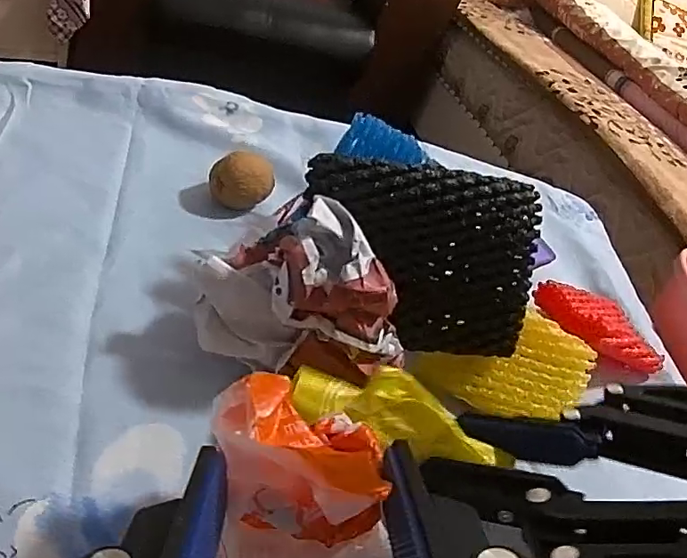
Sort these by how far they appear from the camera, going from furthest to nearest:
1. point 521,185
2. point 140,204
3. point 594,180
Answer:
1. point 594,180
2. point 140,204
3. point 521,185

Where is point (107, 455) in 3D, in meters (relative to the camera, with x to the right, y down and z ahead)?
(-0.081, 0.060, 0.169)

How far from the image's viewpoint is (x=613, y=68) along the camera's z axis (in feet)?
3.660

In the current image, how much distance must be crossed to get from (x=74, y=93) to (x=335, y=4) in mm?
1187

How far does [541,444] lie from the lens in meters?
0.190

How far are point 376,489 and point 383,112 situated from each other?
1.386 meters

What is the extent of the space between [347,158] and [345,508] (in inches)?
5.54

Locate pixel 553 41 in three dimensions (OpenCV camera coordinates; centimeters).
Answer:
(57.8, -65.1, 131.8)

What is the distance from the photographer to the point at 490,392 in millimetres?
237

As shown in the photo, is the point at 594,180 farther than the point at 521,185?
Yes

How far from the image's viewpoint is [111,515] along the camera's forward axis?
15.4 centimetres

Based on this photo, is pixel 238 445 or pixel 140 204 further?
pixel 140 204

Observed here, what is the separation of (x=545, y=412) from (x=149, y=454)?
17.2cm

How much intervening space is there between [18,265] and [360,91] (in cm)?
125.5

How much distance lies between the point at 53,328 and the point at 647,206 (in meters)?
0.765

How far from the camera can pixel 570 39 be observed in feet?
4.159

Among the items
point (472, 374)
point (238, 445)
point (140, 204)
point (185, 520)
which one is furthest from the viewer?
point (140, 204)

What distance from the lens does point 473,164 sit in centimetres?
42.3

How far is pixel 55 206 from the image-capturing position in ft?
0.822

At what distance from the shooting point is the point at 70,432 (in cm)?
16.9

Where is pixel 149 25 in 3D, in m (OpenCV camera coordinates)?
(-0.451, -0.616, 1.153)

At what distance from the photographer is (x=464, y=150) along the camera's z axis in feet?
4.022

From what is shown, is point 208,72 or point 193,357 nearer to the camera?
point 193,357
